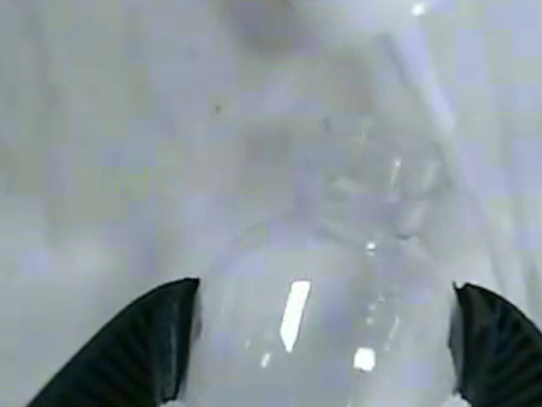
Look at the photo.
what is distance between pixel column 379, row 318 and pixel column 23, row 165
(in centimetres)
6.5
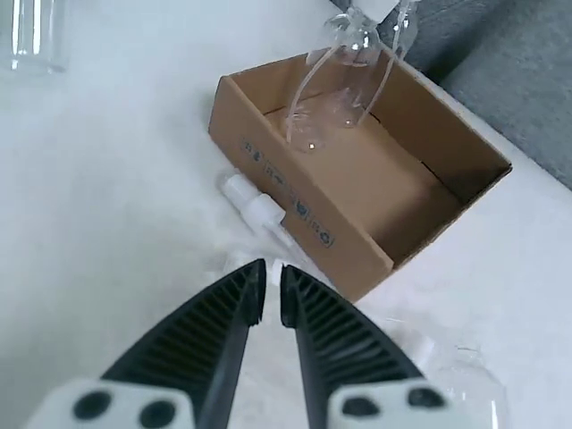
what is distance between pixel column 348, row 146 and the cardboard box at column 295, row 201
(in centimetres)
10.6
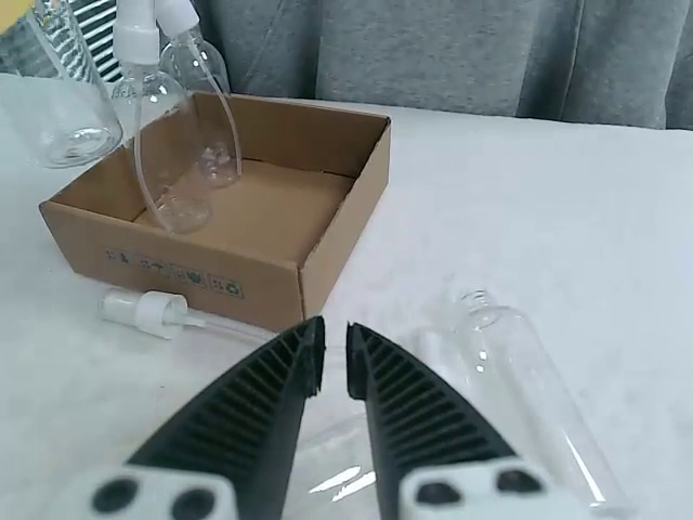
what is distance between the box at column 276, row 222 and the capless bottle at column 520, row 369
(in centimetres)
17.5
